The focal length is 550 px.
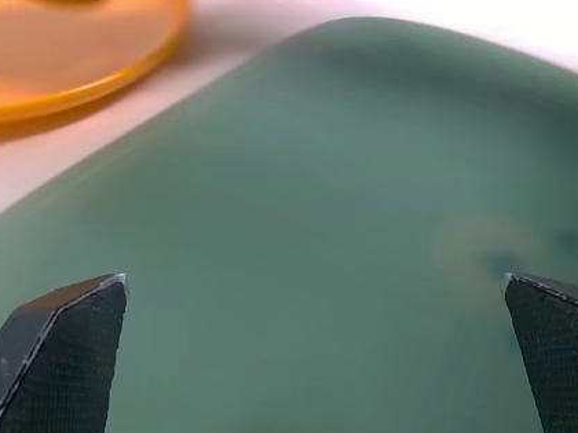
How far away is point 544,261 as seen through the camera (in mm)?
197

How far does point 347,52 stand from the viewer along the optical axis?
302 mm

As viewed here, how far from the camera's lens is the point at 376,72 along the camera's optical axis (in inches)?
11.34

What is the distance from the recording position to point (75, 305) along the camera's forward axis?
0.257ft

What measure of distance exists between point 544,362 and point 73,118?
0.227m

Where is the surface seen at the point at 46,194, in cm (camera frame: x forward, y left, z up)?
(21.0, 9.6, 0.9)

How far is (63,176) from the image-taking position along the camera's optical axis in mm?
219

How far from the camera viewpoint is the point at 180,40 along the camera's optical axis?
0.310 m

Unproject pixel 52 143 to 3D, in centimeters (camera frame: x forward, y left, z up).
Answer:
(23.7, 10.4, 3.2)

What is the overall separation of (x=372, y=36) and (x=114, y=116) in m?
0.153

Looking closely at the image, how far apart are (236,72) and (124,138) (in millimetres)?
75

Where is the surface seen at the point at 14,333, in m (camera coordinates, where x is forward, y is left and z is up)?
(0.070, 0.036, -0.016)

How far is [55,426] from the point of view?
67 mm

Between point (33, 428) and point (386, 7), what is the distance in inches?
13.46

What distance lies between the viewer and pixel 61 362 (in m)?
0.071

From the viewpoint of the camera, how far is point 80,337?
3.07 inches

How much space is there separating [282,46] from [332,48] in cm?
2.7

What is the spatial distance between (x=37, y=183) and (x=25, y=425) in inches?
6.90
